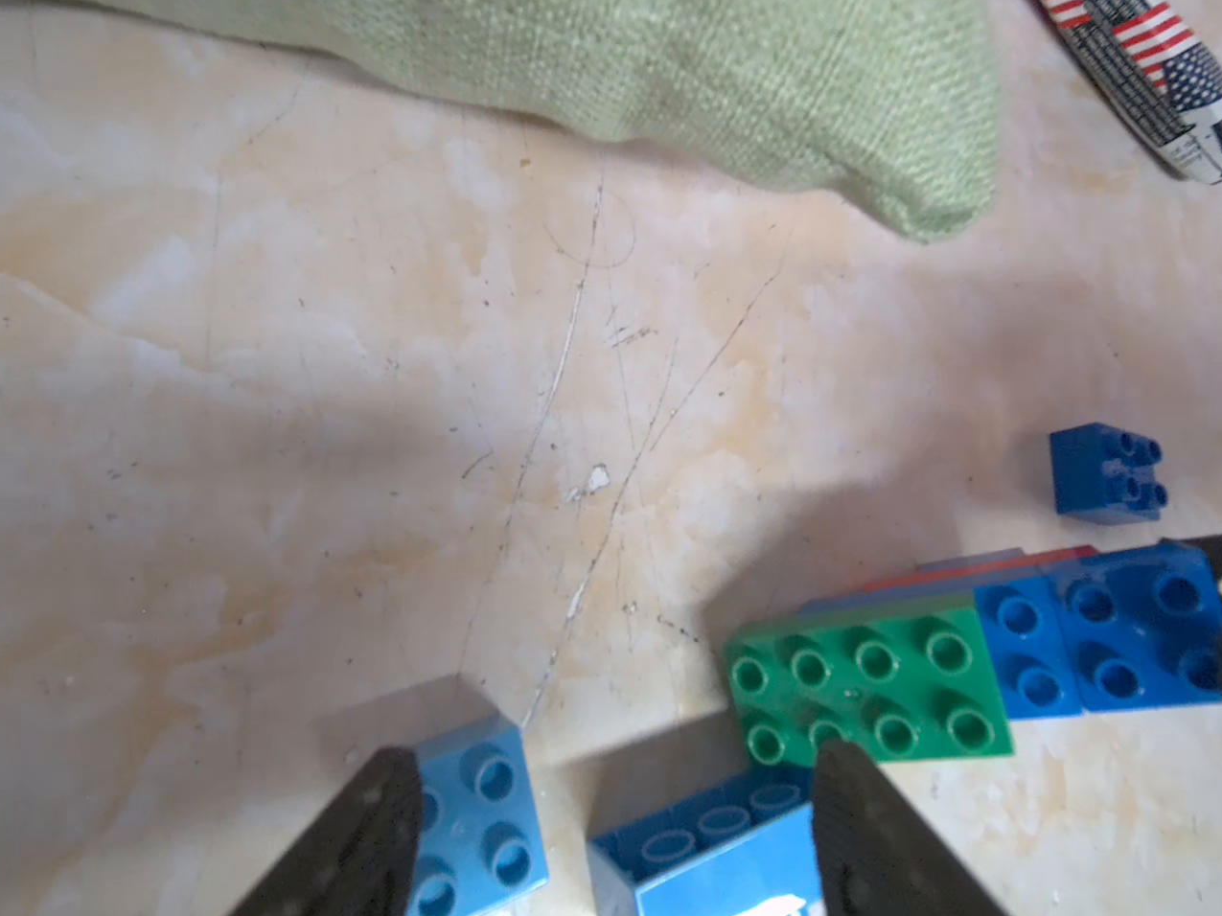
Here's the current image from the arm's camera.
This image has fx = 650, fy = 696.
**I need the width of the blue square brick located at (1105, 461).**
3.7 centimeters

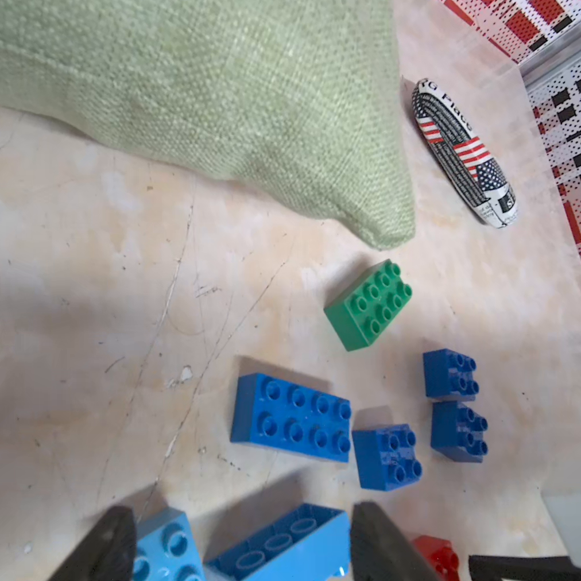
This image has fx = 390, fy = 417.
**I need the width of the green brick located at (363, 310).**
3.4 centimeters

